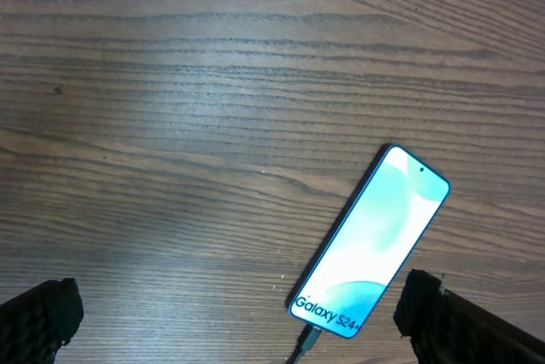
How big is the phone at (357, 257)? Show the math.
Actual size: about 15.6 cm
Edges: (313, 326), (421, 162)
Apparent size = sqrt((421 - 313)^2 + (326 - 162)^2) = 196 px
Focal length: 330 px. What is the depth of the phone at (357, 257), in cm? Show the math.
Distance = focal length * actual size / apparent size = 330 * 15.6 / 196 = 26.3 cm
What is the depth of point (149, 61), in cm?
19.8
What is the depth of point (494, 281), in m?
0.322
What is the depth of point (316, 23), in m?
0.217
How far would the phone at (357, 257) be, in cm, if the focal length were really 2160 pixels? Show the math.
Distance = focal length * actual size / apparent size = 2160 * 15.6 / 196 = 171.9 cm
